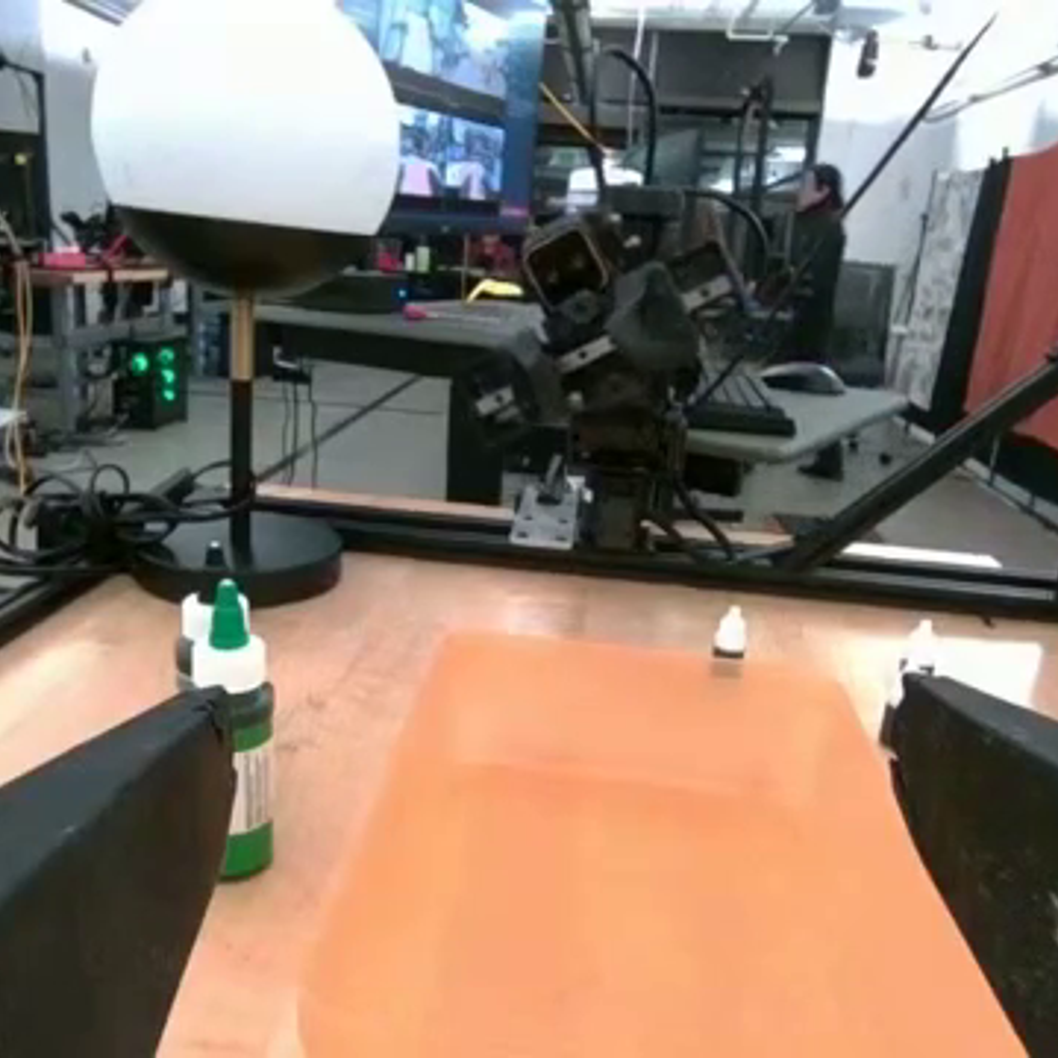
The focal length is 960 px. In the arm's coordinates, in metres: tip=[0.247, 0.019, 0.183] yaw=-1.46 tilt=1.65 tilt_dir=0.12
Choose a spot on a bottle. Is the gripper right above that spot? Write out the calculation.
Bottle: pixel (230, 656)
Going straight down, the gripper lands: below the image
Gap right in the image ≈ -0.095 m
Gap up in the image ≈ 0.232 m
Image right, in the arm's axes = (cos(yaw), sin(yaw)) = (cos(-1.46), sin(-1.46)) = (0.111, -0.994)
Image up, in the arm's axes = (-sin(yaw), cos(yaw)) = (0.994, 0.111)
Move = gap right × image right + gap up × image up = -0.095 × (0.111, -0.994) + 0.232 × (0.994, 0.111) = (0.220, 0.120) m
Target = tip + move = (0.247, 0.019) + (0.220, 0.120) = (0.467, 0.139) m
Length of the move = √(0.220² + 0.120²) = 0.251 m
Lined up (within 0.02 m)? 0.251 ≥ 0.02, so no
